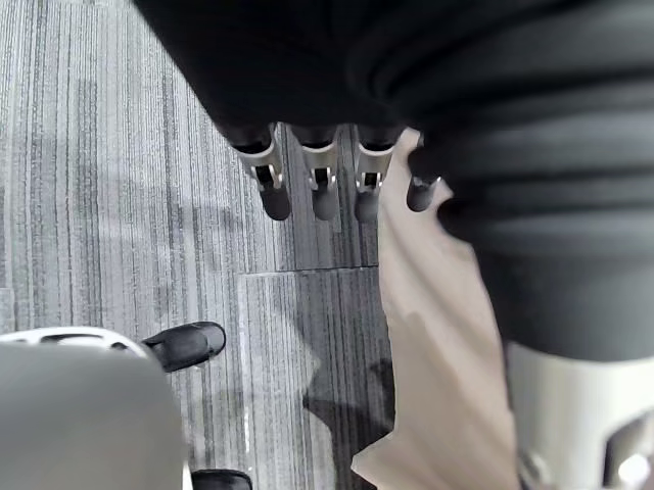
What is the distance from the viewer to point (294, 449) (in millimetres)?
597

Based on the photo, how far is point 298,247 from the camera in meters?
0.608

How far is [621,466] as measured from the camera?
0.198 feet

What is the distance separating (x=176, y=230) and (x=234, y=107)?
1.714ft

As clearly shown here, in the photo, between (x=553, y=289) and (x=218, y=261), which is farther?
(x=218, y=261)

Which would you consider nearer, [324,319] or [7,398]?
[7,398]

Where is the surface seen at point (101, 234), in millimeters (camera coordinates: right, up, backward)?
(-382, 34, -505)

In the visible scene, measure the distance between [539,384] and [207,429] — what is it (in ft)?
2.048

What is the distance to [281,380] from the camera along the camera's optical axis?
59.4 cm

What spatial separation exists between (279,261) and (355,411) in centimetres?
34.6

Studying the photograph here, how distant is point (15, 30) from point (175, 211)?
395 millimetres

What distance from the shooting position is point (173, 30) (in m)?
0.061

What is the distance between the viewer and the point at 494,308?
70 mm

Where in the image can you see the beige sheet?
(429,357)

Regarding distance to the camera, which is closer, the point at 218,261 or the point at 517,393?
the point at 517,393

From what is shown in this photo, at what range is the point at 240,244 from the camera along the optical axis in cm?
57.5

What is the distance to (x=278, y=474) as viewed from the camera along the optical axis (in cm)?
58.5

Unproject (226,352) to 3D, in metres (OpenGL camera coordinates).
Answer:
(-0.200, -0.179, -0.564)
